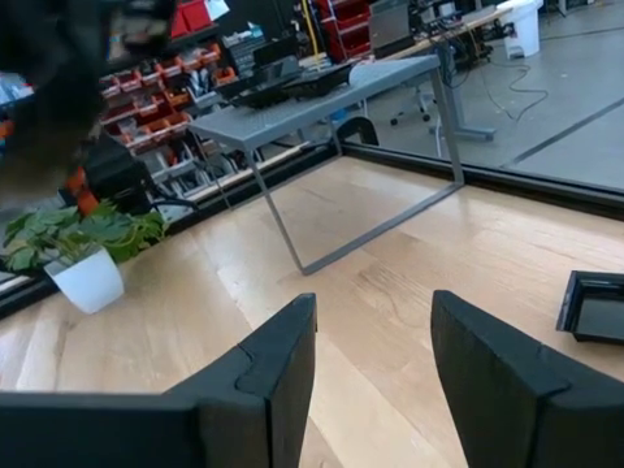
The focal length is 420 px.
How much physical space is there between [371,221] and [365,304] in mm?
154

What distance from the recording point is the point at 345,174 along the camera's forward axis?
0.668 m

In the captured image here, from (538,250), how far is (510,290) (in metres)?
0.057

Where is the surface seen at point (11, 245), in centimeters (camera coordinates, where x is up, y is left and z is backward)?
(-1.3, 34.9, -49.9)

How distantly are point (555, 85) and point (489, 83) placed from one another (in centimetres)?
65.7

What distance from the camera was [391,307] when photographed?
13.74 inches

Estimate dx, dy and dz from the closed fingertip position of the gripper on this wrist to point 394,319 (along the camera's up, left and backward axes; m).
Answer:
(-0.049, -0.051, -0.226)

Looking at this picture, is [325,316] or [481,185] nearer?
[325,316]

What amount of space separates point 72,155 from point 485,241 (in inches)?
13.46

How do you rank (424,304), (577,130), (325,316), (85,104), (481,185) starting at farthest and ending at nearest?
(577,130) > (481,185) > (325,316) > (424,304) > (85,104)

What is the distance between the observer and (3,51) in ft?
0.880

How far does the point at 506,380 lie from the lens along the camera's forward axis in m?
0.067

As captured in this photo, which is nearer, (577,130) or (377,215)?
(377,215)

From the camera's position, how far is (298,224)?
0.561 metres

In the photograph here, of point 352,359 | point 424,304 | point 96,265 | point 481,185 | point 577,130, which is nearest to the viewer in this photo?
point 352,359

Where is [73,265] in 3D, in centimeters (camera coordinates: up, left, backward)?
(-3.9, 28.8, -51.8)

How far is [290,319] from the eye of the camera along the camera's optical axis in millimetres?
87

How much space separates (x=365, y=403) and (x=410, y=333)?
0.068 meters

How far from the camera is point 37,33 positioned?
0.264m

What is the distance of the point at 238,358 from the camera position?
0.069 m

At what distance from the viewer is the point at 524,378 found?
0.201ft

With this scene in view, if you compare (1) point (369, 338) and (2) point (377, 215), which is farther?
(2) point (377, 215)

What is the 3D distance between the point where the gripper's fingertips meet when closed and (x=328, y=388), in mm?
208

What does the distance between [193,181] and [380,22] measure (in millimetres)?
1396

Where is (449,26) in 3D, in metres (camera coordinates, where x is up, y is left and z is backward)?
(1.255, -0.832, -2.506)

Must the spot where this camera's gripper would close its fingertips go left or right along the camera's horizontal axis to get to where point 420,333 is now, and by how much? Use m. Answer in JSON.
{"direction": "right", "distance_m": 0.066}

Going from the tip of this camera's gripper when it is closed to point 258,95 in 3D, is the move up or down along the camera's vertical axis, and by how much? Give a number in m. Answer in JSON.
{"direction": "up", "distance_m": 0.181}
